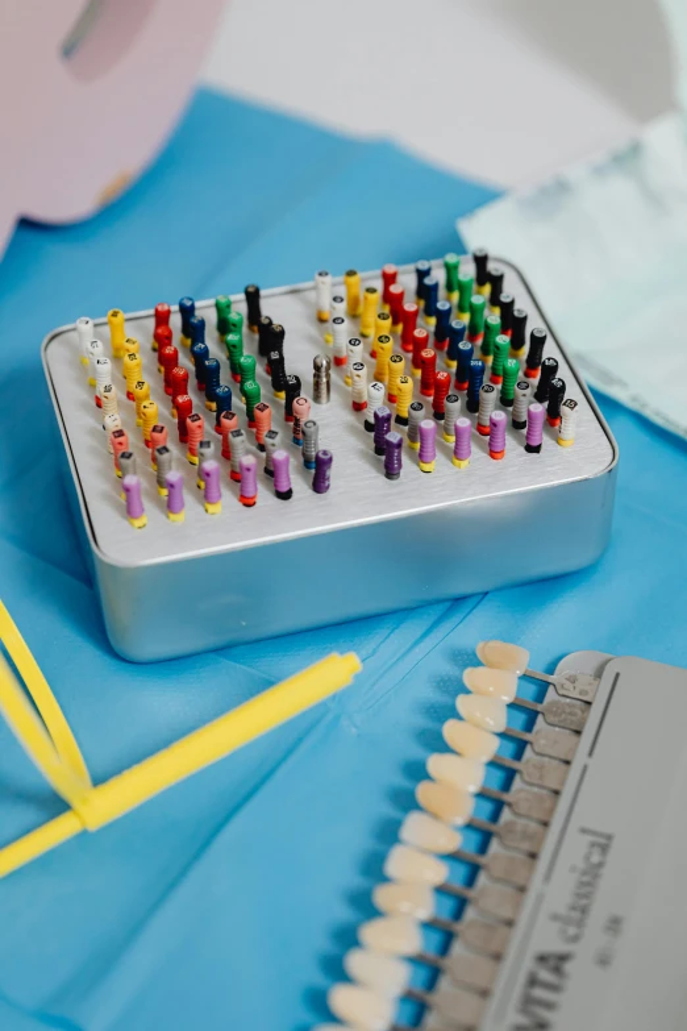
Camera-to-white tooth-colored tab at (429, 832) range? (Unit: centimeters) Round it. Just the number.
33
